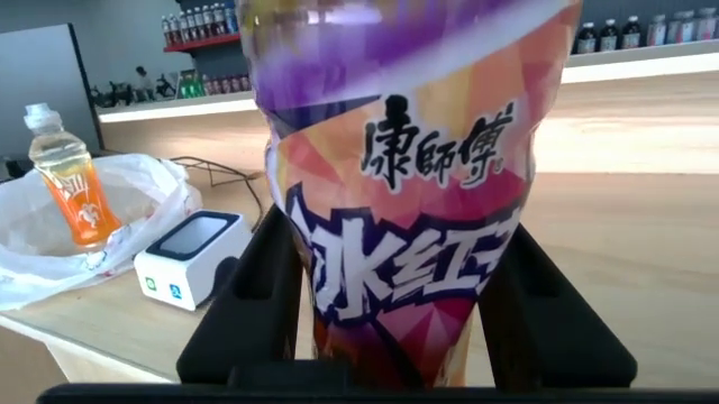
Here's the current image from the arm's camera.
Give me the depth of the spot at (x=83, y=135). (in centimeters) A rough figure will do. ~88 centimeters.
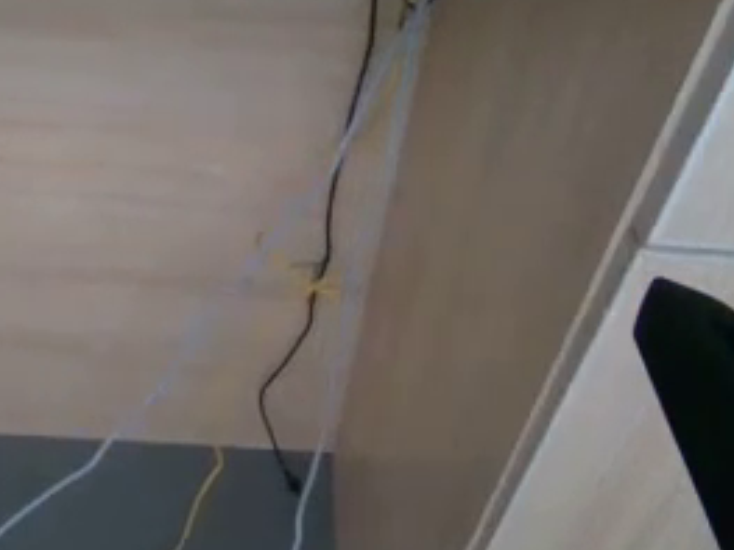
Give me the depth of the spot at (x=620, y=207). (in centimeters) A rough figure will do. ~45 centimeters.
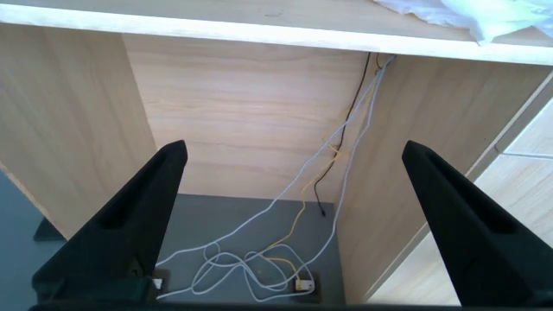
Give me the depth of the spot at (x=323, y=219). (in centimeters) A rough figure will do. ~123 centimeters.
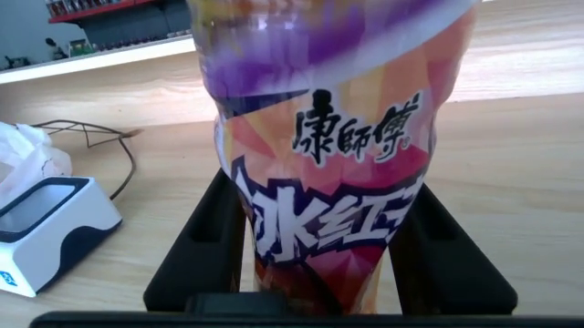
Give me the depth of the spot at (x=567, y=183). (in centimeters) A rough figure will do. ~28 centimeters.
